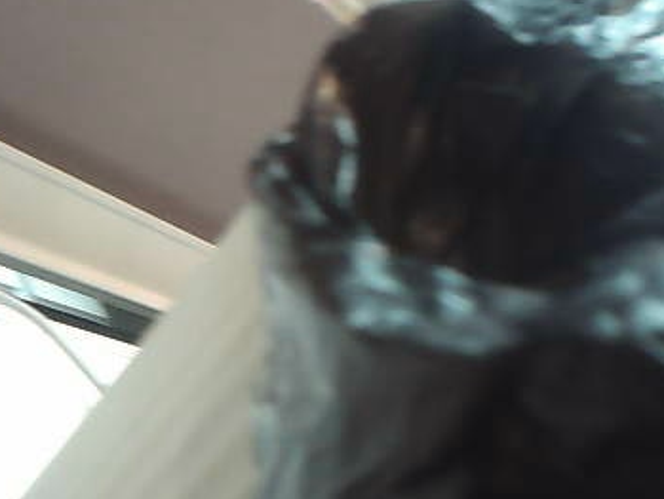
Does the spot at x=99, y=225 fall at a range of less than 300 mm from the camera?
no
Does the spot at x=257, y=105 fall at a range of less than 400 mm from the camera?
no
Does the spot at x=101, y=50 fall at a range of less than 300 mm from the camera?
no
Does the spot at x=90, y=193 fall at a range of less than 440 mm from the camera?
no
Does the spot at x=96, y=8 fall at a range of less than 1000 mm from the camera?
yes
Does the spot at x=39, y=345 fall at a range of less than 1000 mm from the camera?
yes
